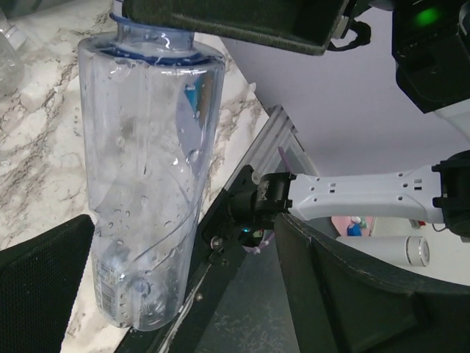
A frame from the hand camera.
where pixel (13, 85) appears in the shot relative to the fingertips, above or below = Above.
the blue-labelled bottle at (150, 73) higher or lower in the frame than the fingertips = Higher.
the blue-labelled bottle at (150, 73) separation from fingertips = 2.8 in.
